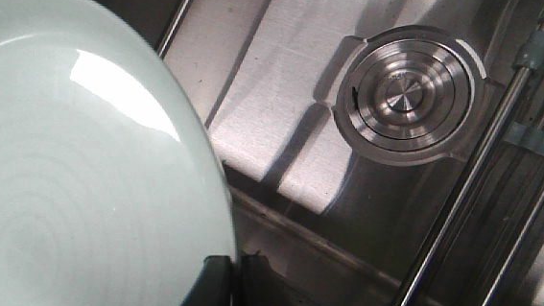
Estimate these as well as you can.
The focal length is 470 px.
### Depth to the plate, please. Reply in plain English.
The plate has a depth from the camera of 0.170 meters.

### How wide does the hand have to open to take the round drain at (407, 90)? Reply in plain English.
The span of the round drain at (407, 90) from edge to edge is 0.118 meters.

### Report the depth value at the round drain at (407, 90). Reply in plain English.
In this image, the depth of the round drain at (407, 90) is roughly 0.457 meters.

